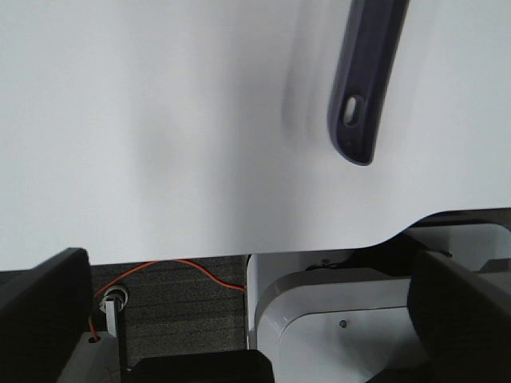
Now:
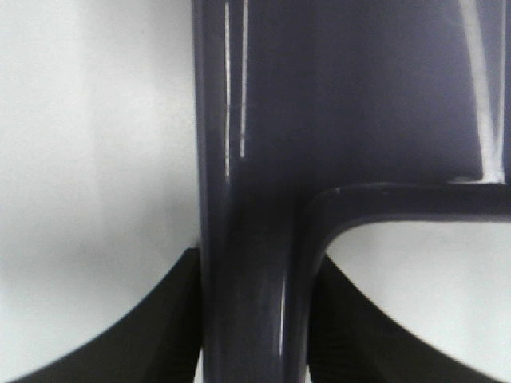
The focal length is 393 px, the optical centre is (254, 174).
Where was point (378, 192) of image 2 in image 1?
out of view
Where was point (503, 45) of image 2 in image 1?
out of view
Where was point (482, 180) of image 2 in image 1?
out of view
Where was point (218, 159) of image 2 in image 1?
out of view
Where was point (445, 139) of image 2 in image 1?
out of view
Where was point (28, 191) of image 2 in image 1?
out of view
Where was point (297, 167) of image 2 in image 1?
out of view
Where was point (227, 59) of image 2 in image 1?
out of view
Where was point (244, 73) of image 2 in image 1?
out of view
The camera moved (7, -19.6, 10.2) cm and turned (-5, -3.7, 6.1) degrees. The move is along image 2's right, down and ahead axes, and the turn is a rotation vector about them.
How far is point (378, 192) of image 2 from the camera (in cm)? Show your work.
In image 1: out of view, so can't triangulate
Depth ≈ 12.4 cm
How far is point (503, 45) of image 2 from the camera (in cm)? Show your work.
In image 1: out of view, so can't triangulate
Depth ≈ 11.3 cm
